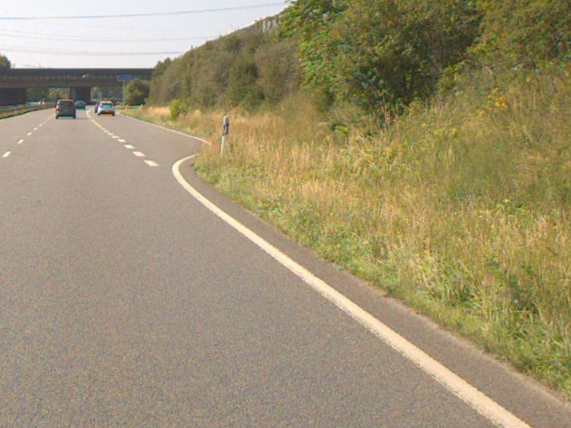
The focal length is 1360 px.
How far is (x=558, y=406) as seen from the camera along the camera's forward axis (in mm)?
7238

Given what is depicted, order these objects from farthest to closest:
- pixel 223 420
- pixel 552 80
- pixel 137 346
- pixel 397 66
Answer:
pixel 397 66 → pixel 552 80 → pixel 137 346 → pixel 223 420

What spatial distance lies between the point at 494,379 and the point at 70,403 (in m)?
2.47

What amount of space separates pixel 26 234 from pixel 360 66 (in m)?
18.8

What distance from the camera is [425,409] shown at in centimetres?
711

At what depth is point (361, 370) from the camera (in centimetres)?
805

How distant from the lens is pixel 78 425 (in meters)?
6.45

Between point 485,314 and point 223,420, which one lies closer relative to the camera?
point 223,420

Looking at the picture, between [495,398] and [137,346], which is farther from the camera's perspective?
[137,346]

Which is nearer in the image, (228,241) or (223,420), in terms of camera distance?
(223,420)

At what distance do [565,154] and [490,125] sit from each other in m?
4.44

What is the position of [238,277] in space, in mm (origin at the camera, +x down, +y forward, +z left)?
(539, 12188, 421)

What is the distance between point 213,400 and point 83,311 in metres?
3.06

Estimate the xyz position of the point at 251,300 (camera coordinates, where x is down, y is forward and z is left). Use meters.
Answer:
(0.64, 10.74, 0.27)

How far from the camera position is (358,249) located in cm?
1344

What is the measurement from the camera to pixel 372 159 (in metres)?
26.0

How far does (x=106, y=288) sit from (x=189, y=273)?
1.33 meters

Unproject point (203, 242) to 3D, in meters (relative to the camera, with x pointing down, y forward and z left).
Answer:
(0.30, 15.03, 0.90)

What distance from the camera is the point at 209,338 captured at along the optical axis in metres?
9.00

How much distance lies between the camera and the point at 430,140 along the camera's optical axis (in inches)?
930

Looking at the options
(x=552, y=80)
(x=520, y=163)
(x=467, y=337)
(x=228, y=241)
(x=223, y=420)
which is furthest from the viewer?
(x=552, y=80)

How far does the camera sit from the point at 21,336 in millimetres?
8797

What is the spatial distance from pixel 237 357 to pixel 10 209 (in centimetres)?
1109
